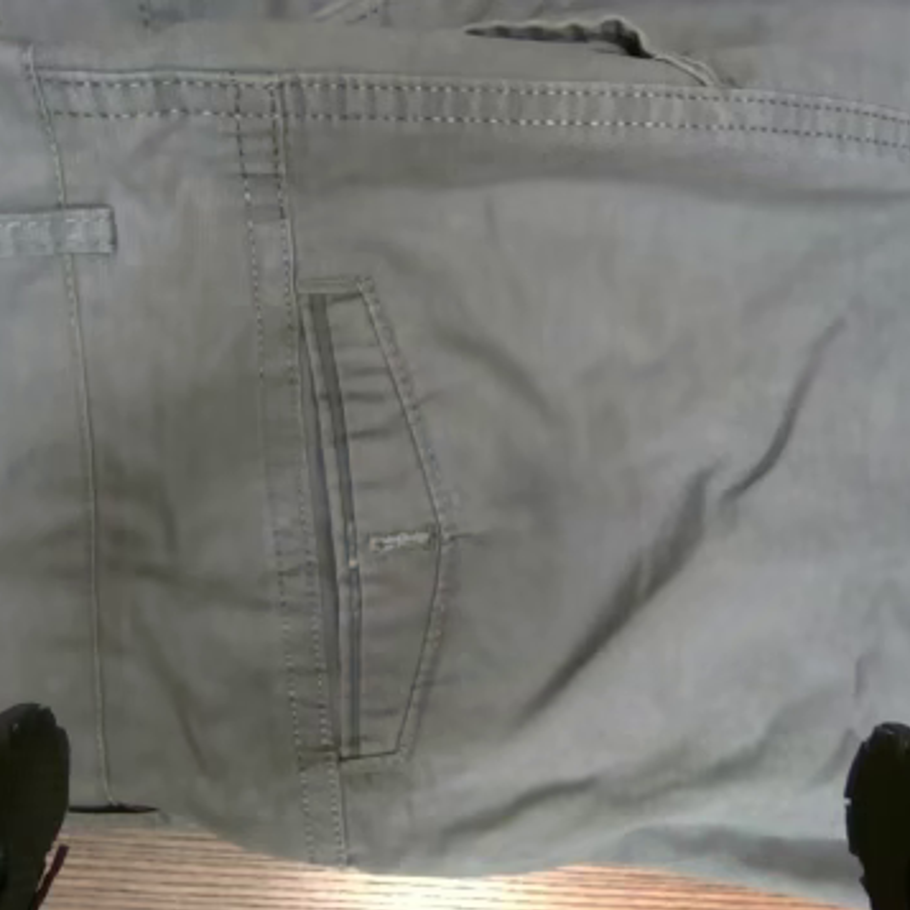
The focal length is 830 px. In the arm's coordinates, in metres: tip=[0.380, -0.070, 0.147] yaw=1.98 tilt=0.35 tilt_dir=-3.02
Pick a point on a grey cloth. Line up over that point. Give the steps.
Grey cloth: at (577, 424)
Spot straight below the gripper: (410, 513)
Offset right in the picture ~ 0.051 m
Offset up in the picture ~ 0.026 m
Picture right, in the arm's axes = (cos(yaw), sin(yaw)) = (cos(1.98), sin(1.98)) = (-0.398, 0.917)
Picture up, in the arm's axes = (-sin(yaw), cos(yaw)) = (-0.917, -0.398)
Move = offset right * picture right + offset up * picture up = 0.051 * (-0.398, 0.917) + 0.026 * (-0.917, -0.398) = (-0.044, 0.036) m
Target = tip + move = (0.380, -0.070) + (-0.044, 0.036) = (0.336, -0.034) m
Distance to move = sqrt((-0.044)**2 + 0.036**2) = 0.057 m
Lined up before the move (within 0.02 m)? 0.057 >= 0.02, so no
